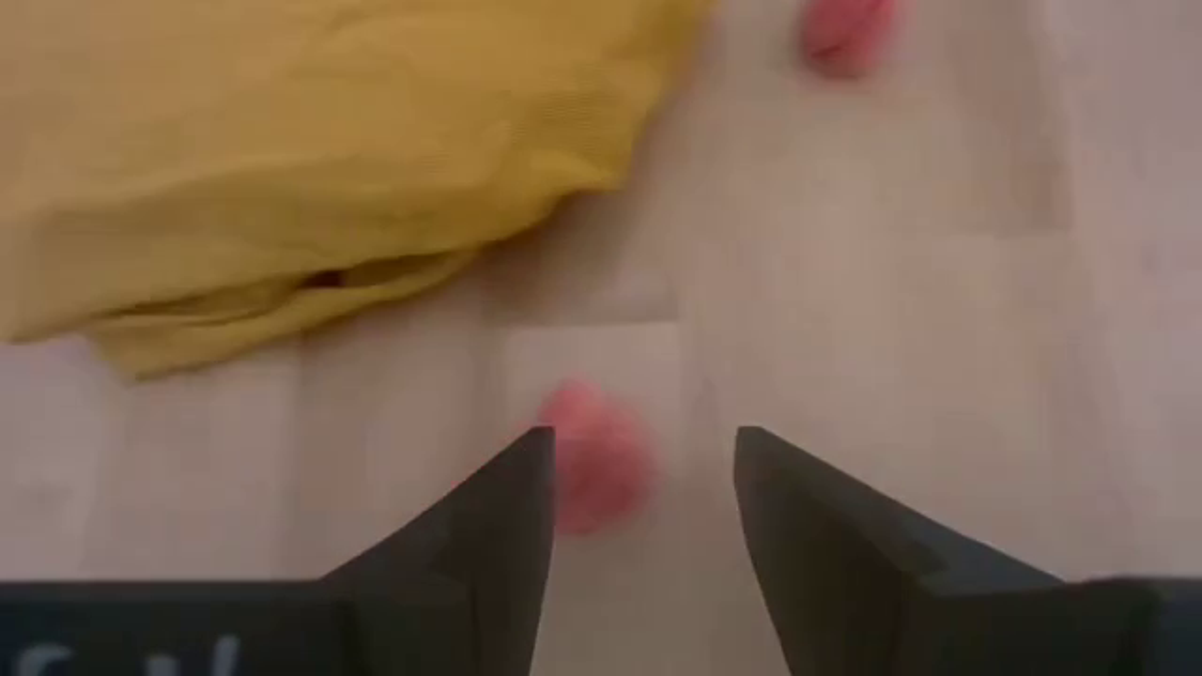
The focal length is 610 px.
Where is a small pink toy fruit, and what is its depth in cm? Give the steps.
Position in the image: (596, 451)
Edge pixels: (587, 384), (611, 523)
Size in the image = sqrt((611 - 587)^2 + (523 - 384)^2) = 141 px
True size: about 3.1 cm
Depth = focal length * true size / size in the image = 610 * 3.1 / 141 = 13.4 cm
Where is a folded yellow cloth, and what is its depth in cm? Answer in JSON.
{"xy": [301, 132], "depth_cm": 12.4}
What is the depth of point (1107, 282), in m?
0.138
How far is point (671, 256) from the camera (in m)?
0.150
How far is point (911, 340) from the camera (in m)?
0.139
